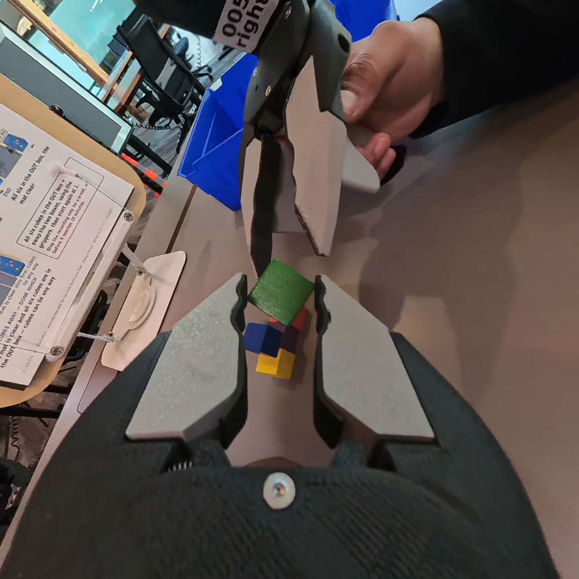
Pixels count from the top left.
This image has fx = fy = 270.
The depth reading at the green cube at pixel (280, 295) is 13.1cm.
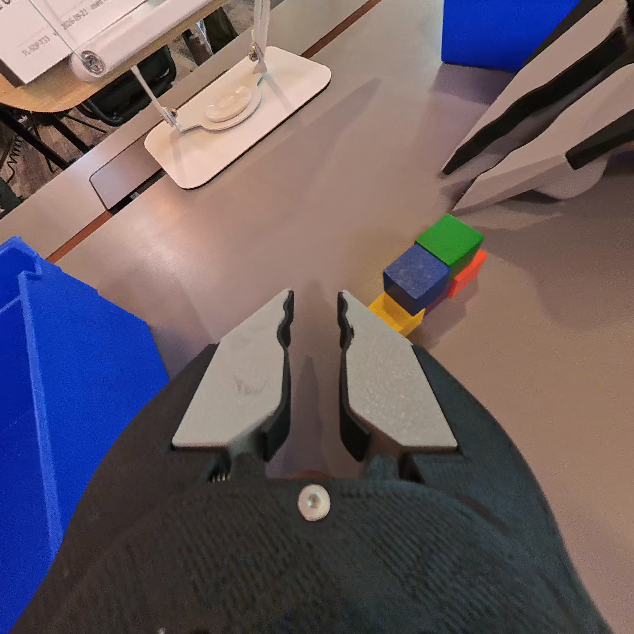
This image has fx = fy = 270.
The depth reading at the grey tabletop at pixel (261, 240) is 24.7cm.
